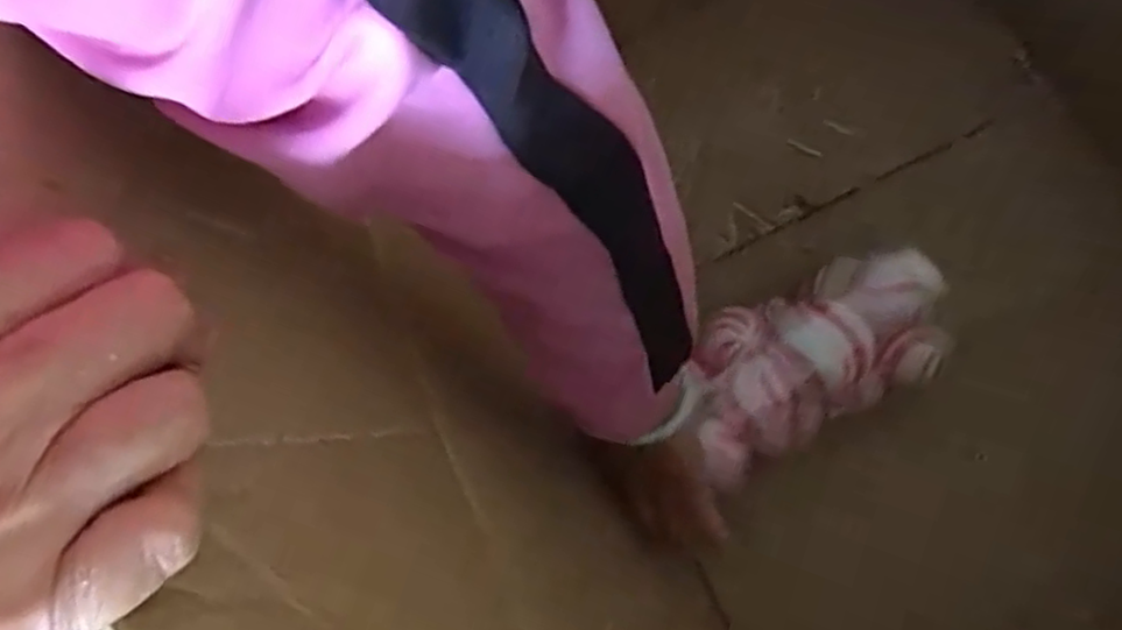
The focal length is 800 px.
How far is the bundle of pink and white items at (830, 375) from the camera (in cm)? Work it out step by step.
Edges: (693, 420), (943, 276)
Actual size ≈ 20.6 cm
Apparent size = √((943 − 693)² + (420 − 276)²) = 289 px
Distance from the camera = focal length × actual size / apparent size = 800 × 20.6 / 289 = 57.0 cm
